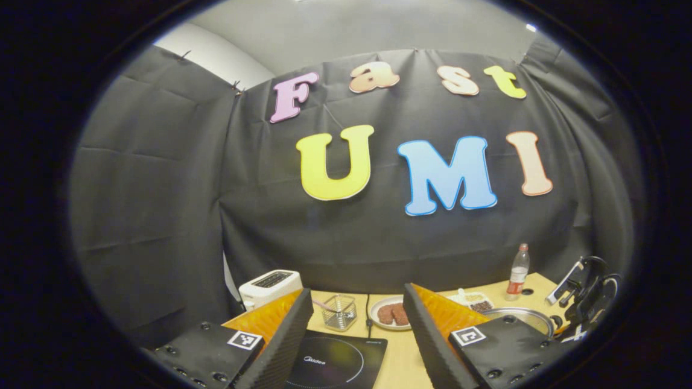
Question: how far apart the surface at (419, 255) and the surface at (388, 162)
Round it.
Answer: Looks like 17 inches.

Question: Report the depth value at the surface at (512, 157). Round it.
Answer: Roughly 23 inches.

Question: the depth at the surface at (400, 142)? Round it.
Answer: 29 inches, roughly.

Question: Determine whether the surface at (396, 126) is positioned at a distance of less than 10 inches from the camera.
Answer: No

Question: What's the range from the camera to the surface at (364, 314)? Round it.
Answer: 22 inches or so.

Question: Which object has the greater depth, the surface at (388, 162) or the surface at (368, 333)?
Answer: The surface at (388, 162), I'd say.

Question: Quick check: how far is the surface at (368, 333) from the surface at (400, 142)? Round it.
Answer: About 31 inches apart.

Question: Tell me the distance from the camera to the surface at (419, 255). Round it.
Answer: 26 inches.

